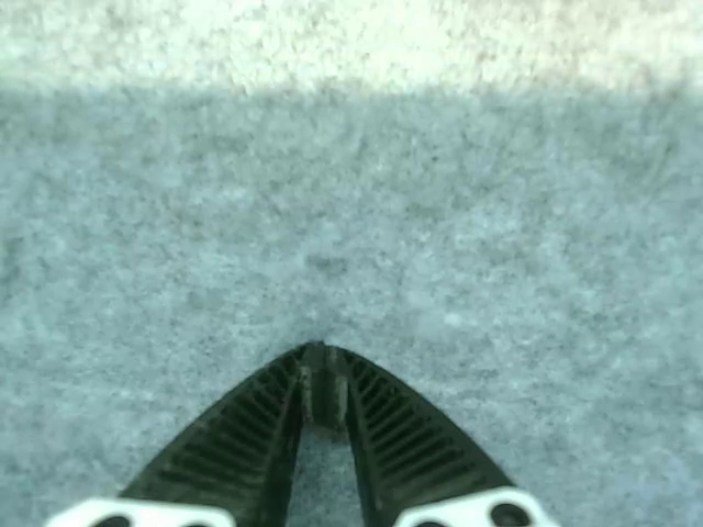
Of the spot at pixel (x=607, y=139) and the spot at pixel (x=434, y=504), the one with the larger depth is the spot at pixel (x=607, y=139).
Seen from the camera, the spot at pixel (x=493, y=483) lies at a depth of 7.9 cm.
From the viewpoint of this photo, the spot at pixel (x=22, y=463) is 12.2 cm away.
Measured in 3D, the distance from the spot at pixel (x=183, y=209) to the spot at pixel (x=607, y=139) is 9.8 cm.
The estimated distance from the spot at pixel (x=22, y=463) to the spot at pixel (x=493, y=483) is 11.4 cm.
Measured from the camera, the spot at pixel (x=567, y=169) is 11.3 cm away.
